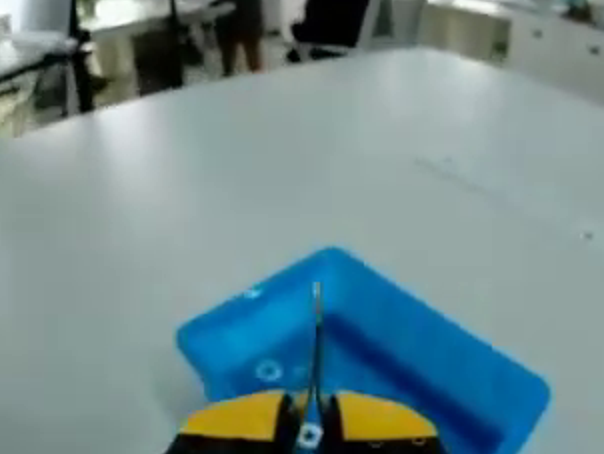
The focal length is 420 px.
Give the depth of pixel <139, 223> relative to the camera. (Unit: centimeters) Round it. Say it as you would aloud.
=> Thirty-nine centimetres
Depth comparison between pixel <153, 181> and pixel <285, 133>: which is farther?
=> Pixel <285, 133>
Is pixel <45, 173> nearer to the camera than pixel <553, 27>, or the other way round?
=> Pixel <45, 173>
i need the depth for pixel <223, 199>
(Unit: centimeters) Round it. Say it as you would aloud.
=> Forty-three centimetres
